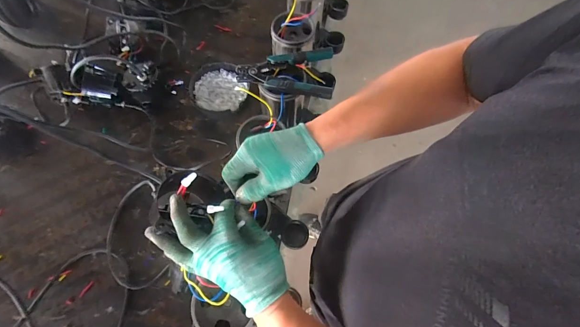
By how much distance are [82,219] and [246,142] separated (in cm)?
48.6

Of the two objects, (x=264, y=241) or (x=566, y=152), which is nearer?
(x=566, y=152)

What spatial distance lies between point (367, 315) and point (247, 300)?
0.140 metres

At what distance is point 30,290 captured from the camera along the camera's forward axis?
1.759ft

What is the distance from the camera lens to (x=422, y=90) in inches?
14.33

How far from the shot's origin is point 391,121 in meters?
0.377

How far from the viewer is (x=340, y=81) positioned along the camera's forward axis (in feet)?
5.716

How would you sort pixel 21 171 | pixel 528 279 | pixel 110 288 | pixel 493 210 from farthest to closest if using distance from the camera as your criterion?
pixel 21 171
pixel 110 288
pixel 493 210
pixel 528 279

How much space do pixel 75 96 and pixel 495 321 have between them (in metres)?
0.824

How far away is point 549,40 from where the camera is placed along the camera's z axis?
0.850 ft

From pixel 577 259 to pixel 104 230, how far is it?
707mm

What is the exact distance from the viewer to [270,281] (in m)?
0.337

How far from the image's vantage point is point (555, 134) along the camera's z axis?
0.184 metres

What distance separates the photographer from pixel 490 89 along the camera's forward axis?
1.084 feet

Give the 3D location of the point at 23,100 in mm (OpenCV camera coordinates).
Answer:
(-656, -155, 675)

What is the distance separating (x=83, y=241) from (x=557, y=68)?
76.2 centimetres

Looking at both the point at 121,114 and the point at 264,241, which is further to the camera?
the point at 121,114

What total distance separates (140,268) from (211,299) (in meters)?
0.268

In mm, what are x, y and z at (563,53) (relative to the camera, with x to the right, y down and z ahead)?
(212, -86, 224)

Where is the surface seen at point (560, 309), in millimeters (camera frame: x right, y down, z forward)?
(141, 76, 152)

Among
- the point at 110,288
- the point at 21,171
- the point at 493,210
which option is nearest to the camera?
the point at 493,210

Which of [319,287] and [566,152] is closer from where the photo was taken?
[566,152]

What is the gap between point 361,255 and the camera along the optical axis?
1.084 ft
